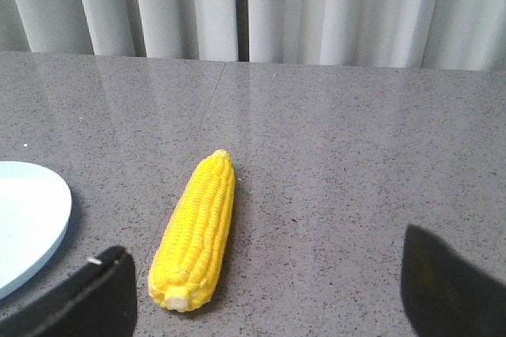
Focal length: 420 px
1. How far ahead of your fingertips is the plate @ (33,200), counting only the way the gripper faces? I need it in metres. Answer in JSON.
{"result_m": 0.26}
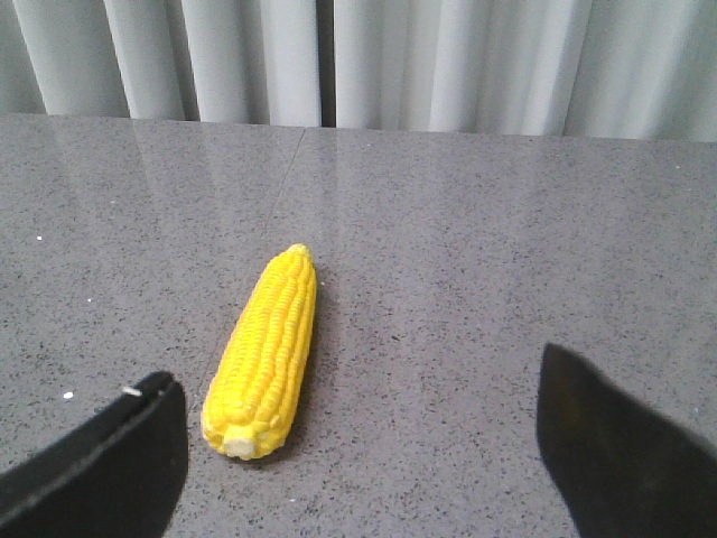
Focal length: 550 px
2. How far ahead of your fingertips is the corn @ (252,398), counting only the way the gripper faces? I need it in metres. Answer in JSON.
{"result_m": 0.15}
